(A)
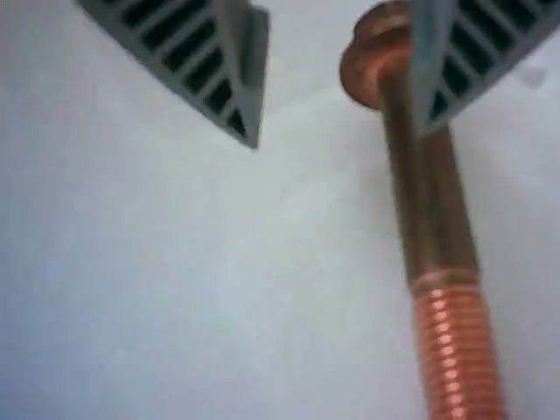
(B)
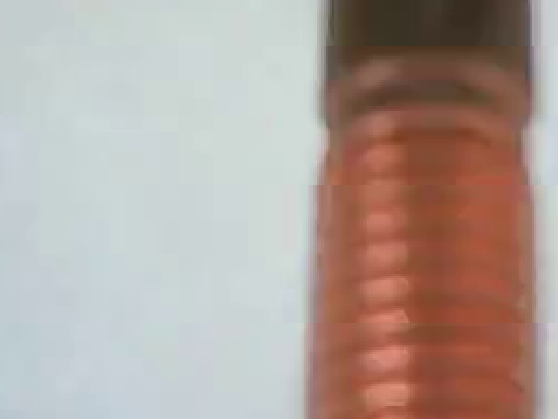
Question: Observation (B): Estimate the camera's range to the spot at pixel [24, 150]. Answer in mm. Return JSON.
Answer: {"answer_mm": 192}

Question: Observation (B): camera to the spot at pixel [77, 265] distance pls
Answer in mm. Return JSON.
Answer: {"answer_mm": 209}

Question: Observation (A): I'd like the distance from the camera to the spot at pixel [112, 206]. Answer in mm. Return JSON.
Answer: {"answer_mm": 134}

